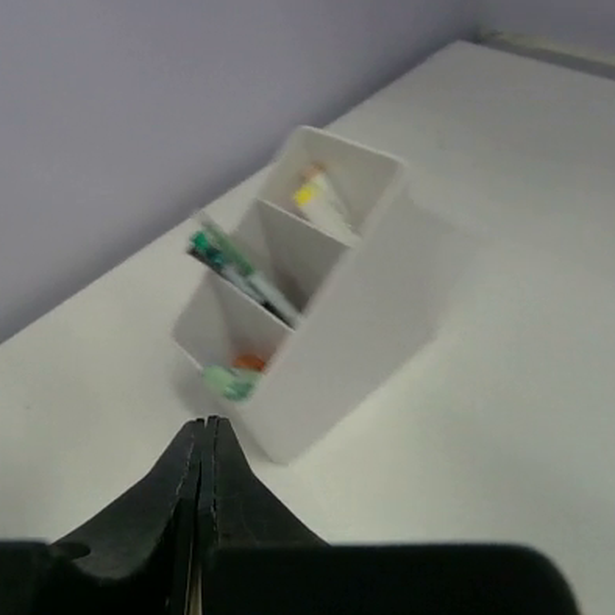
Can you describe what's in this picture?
A white three-compartment organizer holding pen-like items and other small colorful things sits on a white surface near a plain wall, with a dark gripper at the bottom edge.
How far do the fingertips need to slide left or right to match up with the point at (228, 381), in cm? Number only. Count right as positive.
0.5
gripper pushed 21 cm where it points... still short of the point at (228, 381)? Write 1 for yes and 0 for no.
0
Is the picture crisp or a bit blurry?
It's rather blurry, with soft edges and little fine detail.
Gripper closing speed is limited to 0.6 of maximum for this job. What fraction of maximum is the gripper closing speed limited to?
0.6 of maximum
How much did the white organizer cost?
Can't tell from a photo.
